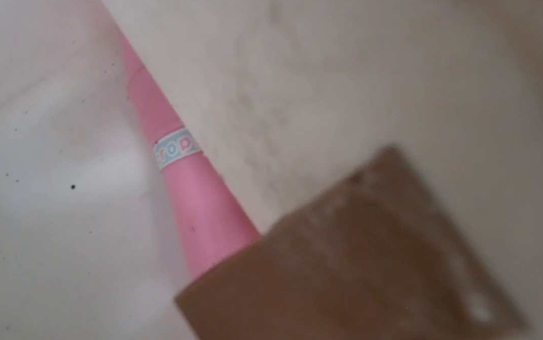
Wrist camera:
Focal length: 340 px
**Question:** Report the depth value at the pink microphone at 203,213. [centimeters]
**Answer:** 12.5

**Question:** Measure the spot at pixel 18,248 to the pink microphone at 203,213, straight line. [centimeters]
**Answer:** 9.0

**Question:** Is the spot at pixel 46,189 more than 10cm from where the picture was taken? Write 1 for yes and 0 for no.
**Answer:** 1

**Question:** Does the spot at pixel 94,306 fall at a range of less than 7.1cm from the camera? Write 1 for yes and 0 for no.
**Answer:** 0

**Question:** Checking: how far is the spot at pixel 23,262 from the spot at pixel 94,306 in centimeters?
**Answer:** 3.7

